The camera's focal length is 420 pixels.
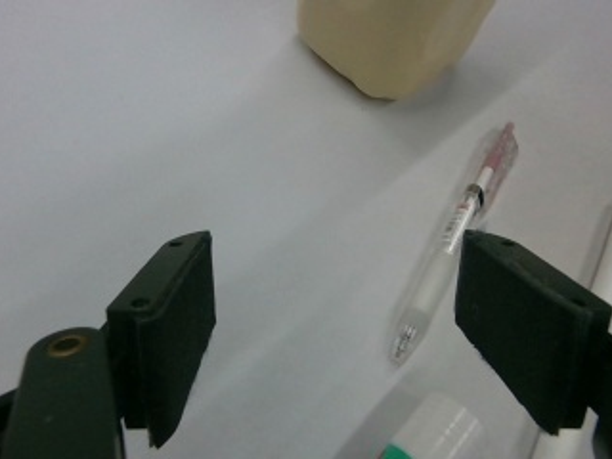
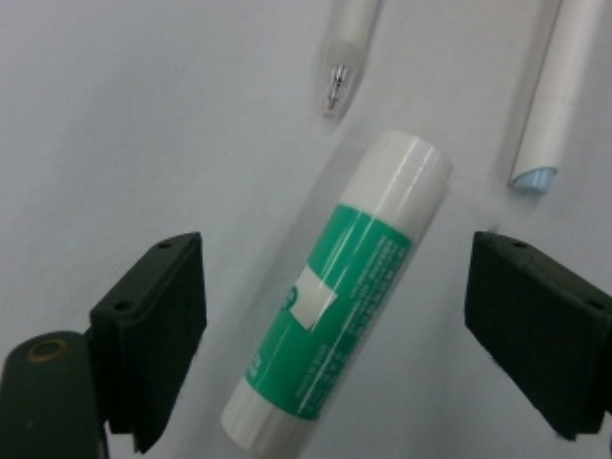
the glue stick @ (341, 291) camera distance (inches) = 4.5
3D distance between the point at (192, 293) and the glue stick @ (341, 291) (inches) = 1.7
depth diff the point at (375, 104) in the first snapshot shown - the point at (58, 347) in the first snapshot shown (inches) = 6.7
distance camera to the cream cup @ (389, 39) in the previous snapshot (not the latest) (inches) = 7.6
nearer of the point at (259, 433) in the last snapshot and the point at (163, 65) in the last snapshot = point at (259, 433) in the last snapshot
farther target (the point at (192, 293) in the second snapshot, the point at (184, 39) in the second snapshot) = point at (184, 39) in the second snapshot
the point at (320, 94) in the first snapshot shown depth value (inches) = 9.2
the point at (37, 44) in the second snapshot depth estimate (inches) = 5.7
